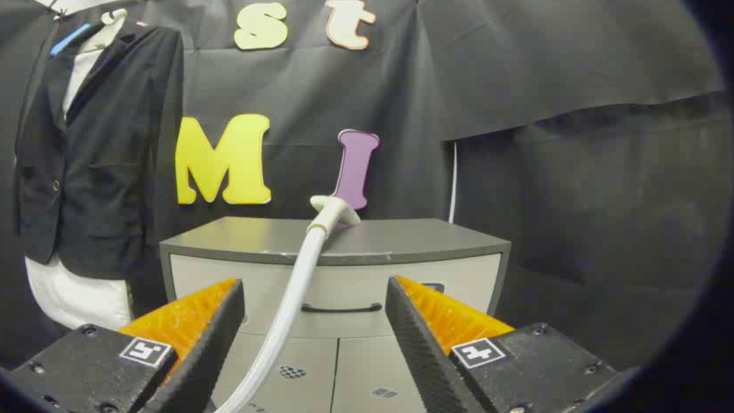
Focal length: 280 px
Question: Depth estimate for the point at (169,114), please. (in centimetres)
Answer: 42.1

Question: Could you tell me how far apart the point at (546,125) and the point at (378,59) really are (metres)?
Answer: 0.657

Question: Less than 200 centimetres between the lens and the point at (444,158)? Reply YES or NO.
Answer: YES

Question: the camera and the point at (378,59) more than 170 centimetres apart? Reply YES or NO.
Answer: NO

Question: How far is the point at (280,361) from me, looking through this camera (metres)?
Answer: 0.369

